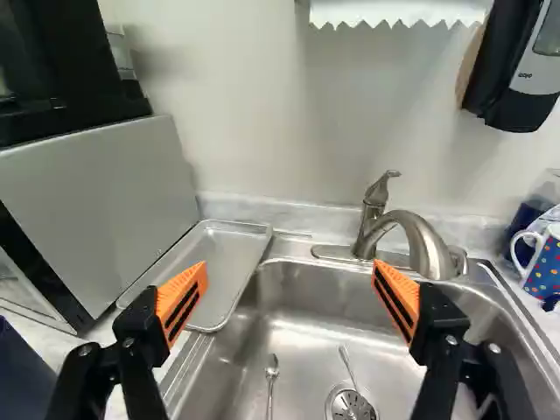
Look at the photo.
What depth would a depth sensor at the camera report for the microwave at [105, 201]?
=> 36.0 centimetres
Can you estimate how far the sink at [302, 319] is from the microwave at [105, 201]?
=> 52.5 centimetres
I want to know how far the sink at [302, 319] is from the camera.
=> 58.4 centimetres
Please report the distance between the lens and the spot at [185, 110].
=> 54.1 centimetres
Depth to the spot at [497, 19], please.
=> 31.7 centimetres
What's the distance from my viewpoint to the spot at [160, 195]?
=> 48.1 centimetres
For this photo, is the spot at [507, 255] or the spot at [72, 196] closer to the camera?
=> the spot at [72, 196]
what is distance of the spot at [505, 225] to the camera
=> 50.4 centimetres
